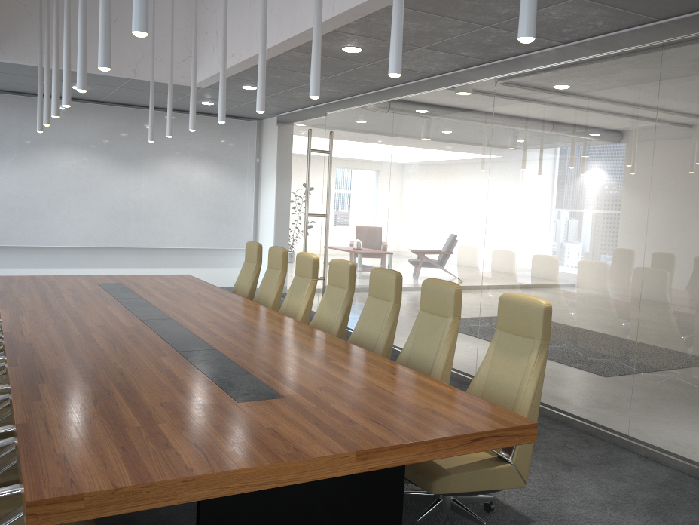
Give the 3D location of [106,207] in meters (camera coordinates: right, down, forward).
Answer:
(-4.27, -0.96, 11.77)

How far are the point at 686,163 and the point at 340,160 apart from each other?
575cm

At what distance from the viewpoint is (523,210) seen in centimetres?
669

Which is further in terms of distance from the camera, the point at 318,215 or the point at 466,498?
the point at 318,215

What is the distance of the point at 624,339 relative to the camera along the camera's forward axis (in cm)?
563

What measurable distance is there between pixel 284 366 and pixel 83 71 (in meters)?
2.50

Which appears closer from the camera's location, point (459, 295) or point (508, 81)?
point (459, 295)

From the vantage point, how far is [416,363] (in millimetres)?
5023

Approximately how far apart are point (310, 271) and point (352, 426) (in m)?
3.88

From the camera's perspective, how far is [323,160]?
10.6 m

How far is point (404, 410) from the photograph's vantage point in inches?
135

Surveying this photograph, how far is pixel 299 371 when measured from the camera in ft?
13.5

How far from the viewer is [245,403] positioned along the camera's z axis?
3.42 metres

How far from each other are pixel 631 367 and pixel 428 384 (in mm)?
2487

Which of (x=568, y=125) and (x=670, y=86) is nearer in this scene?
(x=670, y=86)

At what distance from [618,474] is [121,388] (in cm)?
368

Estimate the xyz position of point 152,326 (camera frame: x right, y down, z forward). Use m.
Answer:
(-1.56, 0.51, 5.31)

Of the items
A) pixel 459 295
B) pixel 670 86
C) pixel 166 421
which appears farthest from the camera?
pixel 670 86

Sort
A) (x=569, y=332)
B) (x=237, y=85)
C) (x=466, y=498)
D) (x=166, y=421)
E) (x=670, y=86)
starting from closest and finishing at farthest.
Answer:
(x=166, y=421) → (x=466, y=498) → (x=670, y=86) → (x=569, y=332) → (x=237, y=85)

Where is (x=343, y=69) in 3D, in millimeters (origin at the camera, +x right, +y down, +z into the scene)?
(-75, -2258, 7853)

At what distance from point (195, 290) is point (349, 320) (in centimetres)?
302

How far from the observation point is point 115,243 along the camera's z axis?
469 inches

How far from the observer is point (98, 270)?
12.0 meters
